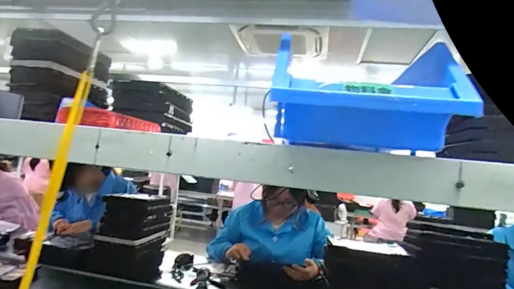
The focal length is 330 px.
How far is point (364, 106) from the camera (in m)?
0.31
